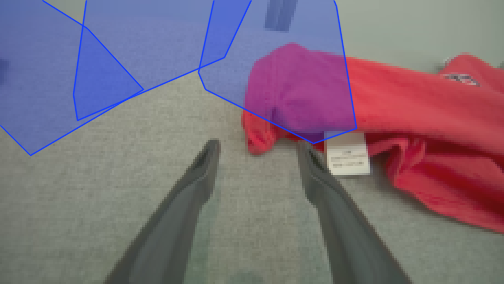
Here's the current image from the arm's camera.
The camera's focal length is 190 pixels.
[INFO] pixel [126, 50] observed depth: 0.186 m
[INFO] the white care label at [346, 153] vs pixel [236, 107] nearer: The white care label at [346, 153]
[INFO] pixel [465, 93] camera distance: 0.136 m
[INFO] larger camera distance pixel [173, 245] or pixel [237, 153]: Pixel [237, 153]
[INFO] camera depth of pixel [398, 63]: 0.263 m
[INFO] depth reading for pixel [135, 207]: 0.101 m
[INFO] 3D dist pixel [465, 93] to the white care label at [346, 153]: 0.106 m
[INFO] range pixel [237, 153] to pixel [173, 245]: 0.073 m
